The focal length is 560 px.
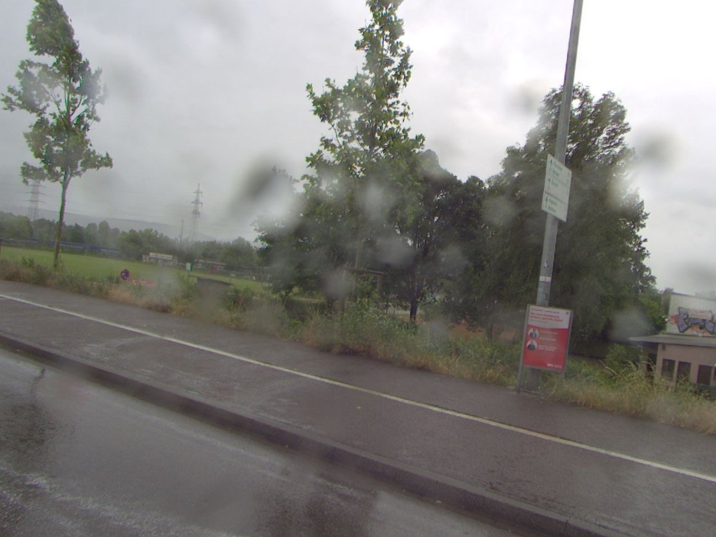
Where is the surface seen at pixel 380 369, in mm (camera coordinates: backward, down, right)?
(-8871, 1553, 375)

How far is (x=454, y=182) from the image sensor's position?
39841mm

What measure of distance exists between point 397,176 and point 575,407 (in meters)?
5.16

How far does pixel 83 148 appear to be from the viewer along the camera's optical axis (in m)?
17.4

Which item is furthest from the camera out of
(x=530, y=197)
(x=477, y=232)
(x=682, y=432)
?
(x=477, y=232)

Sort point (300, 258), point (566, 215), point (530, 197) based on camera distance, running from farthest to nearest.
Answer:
1. point (300, 258)
2. point (530, 197)
3. point (566, 215)

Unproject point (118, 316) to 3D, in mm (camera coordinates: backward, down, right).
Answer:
(-11670, 943, -4776)

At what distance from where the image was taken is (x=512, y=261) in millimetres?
35397

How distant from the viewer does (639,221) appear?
49.7 m

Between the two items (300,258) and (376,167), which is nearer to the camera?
(376,167)

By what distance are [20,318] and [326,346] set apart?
517 centimetres

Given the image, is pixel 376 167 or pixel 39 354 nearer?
pixel 39 354

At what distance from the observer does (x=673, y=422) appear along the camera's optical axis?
6956mm

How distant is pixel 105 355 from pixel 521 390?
227 inches

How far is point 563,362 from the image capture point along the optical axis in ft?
26.0

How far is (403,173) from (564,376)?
551 cm

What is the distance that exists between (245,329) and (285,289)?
35.2 meters

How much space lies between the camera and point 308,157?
41.9ft

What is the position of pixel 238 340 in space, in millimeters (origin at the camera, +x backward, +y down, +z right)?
(-10110, 1233, -2093)

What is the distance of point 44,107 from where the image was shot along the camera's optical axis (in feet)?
58.2

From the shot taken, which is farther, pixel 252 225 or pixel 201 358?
pixel 252 225

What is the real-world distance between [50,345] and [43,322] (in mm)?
2201

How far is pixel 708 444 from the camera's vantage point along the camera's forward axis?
6.06m
